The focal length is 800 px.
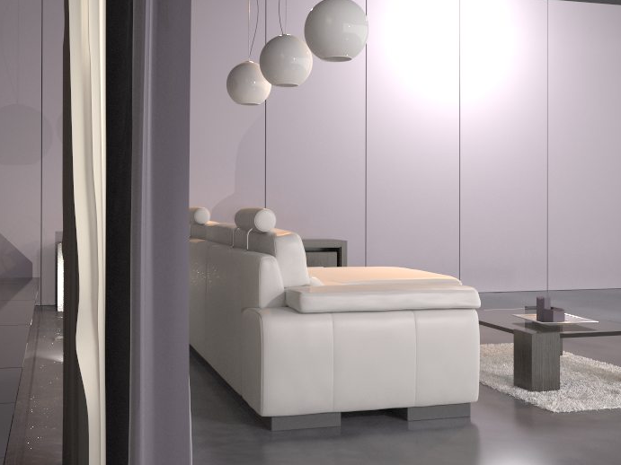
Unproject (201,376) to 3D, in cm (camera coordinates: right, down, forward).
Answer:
(-55, 73, 404)

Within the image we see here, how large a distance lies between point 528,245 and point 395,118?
193 cm

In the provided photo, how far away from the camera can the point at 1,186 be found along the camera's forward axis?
21.8ft

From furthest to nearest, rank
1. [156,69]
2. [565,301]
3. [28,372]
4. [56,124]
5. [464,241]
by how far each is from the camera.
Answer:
[464,241] > [565,301] > [56,124] > [28,372] > [156,69]

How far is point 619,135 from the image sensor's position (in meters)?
8.55

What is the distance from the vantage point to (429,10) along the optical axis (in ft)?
25.7

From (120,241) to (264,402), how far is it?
57.7 inches

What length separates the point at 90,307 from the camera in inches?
36.1

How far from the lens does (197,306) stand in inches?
169

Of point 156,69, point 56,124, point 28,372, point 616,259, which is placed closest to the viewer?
point 156,69

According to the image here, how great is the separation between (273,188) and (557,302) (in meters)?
2.78

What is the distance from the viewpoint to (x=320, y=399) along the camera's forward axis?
122 inches

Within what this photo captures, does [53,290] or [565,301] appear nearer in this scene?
[53,290]

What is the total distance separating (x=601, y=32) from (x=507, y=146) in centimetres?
165

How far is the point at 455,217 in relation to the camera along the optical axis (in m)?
7.99

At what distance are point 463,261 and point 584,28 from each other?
2.79 m

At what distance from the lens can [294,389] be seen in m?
3.07

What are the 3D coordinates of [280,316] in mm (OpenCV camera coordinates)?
(-115, 322, 3071)

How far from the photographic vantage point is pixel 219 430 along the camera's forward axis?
10.1 ft

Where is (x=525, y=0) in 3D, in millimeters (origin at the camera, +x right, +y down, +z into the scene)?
(2187, -2371, 8158)

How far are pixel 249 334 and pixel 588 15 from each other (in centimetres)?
665

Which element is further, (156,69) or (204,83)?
(204,83)

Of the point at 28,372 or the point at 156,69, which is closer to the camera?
the point at 156,69
